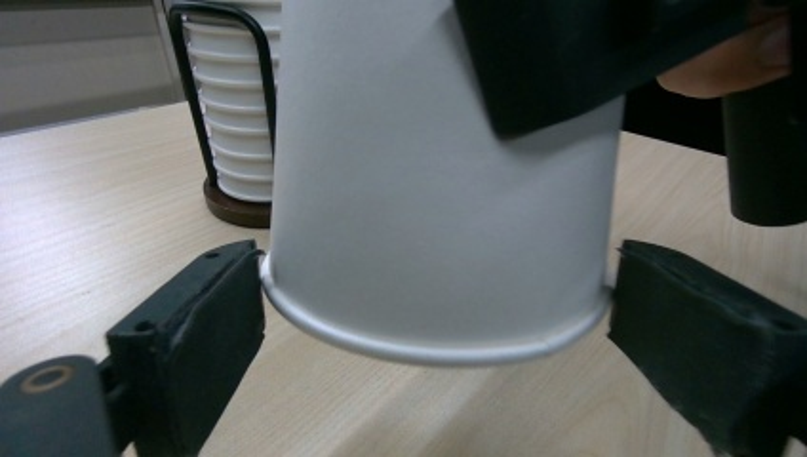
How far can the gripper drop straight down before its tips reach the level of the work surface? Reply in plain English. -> The drop is 3.3 in.
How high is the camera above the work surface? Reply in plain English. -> The camera is at 6.0 in.
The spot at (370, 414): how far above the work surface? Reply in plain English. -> Its height is 0.0 in.
